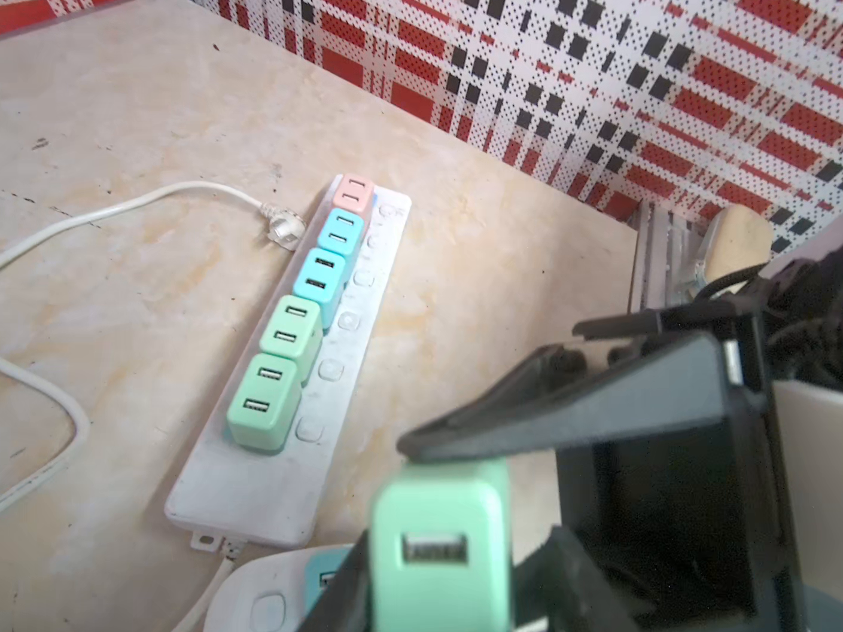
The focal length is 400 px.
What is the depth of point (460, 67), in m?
0.548
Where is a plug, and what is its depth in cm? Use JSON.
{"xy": [264, 405], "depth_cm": 21.8}
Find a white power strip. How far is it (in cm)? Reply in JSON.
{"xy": [245, 494], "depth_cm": 23.2}
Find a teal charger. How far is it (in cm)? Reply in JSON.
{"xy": [324, 265], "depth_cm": 28.0}
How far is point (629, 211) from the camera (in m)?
0.605
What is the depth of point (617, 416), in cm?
9.6
